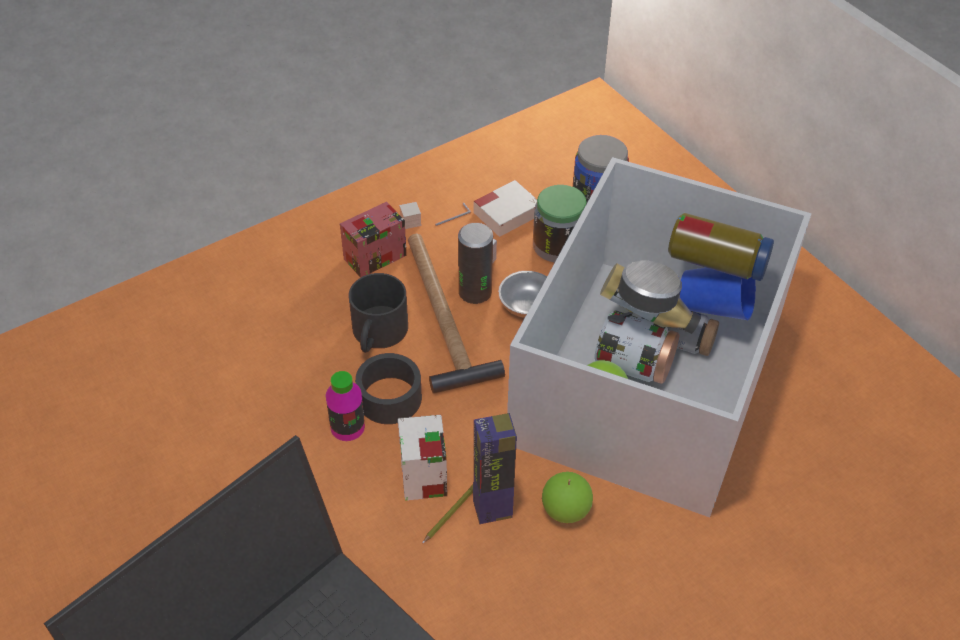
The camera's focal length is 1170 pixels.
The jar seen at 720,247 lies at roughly 1.64 meters from the camera.
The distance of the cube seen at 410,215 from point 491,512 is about 0.58 meters.
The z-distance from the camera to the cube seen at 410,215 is 1.93 meters.
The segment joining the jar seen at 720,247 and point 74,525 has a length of 0.96 meters.
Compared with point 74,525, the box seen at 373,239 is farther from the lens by 0.26 meters.
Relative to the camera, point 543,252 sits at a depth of 1.89 meters.
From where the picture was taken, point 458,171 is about 2.05 meters away.
